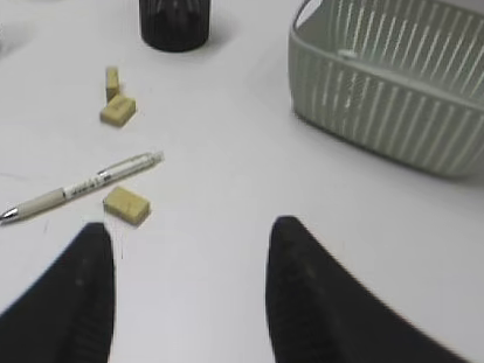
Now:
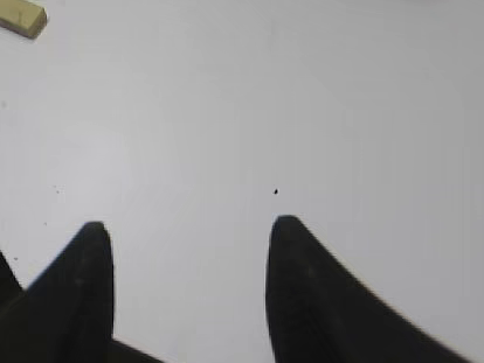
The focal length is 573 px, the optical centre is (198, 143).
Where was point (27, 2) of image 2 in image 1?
[136, 196]
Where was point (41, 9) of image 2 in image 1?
[147, 202]
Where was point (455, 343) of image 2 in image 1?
out of view
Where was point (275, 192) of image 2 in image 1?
out of view
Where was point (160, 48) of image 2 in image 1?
[246, 245]
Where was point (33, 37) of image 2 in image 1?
[137, 224]
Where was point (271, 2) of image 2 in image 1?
[349, 213]
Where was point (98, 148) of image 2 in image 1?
[184, 333]
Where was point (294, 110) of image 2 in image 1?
hidden
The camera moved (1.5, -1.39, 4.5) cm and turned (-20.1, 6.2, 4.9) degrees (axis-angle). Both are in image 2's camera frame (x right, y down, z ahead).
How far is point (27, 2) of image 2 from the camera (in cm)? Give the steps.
In image 1: (136, 196)
Lens distortion: small
Corrected for the turn = (136, 196) rotated by (20.1, -6.2, -4.9) degrees = (65, -1)
Shift in x = 65 - 27 = 38 px
Pixels from centre = 65 - 198 = -133 px
Depth = (focal length * move right - pixels from centre * move ahead) / shift = (573 * 1.5 - (-133) * 4.5) / 38 = (859.5 - (-598.5)) / 38 = 1458 / 38 = 38.4 cm
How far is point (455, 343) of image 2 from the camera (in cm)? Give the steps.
In image 1: out of view, so can't triangulate
Depth: about 32.4 cm
